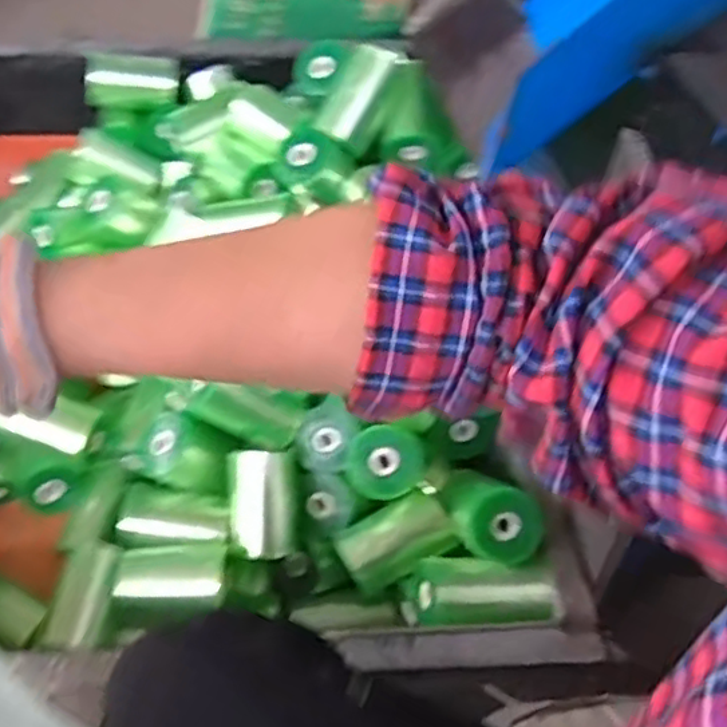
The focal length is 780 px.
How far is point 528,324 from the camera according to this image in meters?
0.282

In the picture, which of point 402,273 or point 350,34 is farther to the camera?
point 350,34

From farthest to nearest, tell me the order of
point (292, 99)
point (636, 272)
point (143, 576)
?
point (292, 99) > point (143, 576) > point (636, 272)

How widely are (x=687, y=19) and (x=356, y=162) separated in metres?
0.346

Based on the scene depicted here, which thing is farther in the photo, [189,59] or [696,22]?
[189,59]

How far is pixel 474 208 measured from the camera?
288 mm

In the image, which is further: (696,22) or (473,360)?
(696,22)

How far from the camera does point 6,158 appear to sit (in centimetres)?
108.6

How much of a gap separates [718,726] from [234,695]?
0.257 meters

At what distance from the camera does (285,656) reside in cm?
42.8

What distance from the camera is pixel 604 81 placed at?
673 millimetres

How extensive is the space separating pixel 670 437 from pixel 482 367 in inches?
2.55

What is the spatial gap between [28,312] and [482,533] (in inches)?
22.36

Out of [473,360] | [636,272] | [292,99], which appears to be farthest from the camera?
[292,99]

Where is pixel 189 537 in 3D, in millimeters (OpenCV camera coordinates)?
(-178, 177, 783)

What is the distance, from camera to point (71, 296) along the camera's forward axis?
23.8 cm

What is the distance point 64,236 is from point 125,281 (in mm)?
714

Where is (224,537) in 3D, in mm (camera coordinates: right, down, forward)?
(-142, 176, 784)

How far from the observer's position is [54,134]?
3.544ft

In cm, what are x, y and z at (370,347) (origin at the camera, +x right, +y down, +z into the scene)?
(0.2, -0.6, 28.1)

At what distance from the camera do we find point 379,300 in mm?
277

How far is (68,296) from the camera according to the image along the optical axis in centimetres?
23.8

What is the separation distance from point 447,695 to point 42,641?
1.202 feet
